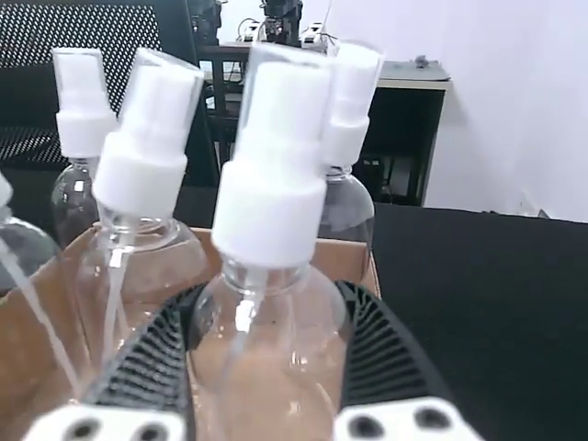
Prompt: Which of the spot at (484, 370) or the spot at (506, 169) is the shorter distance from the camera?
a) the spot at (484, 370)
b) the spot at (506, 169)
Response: a)

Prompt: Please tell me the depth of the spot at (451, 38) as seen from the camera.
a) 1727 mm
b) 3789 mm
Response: a)

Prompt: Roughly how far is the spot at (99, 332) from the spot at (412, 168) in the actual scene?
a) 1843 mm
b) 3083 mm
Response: a)

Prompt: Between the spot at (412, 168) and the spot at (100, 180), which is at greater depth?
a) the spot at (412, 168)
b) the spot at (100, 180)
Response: a)

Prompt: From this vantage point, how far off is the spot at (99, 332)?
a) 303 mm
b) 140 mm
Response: b)

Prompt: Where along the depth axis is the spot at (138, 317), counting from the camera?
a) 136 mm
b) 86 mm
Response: a)

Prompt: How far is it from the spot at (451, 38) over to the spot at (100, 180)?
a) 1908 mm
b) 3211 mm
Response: a)

